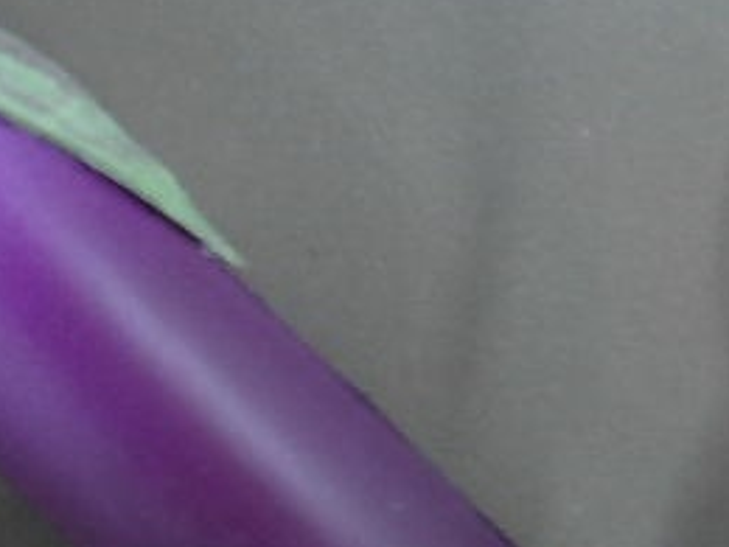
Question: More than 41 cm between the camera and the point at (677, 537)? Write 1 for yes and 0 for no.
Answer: 0

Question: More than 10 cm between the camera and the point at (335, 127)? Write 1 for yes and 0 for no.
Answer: 1

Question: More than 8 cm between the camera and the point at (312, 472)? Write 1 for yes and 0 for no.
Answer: 1

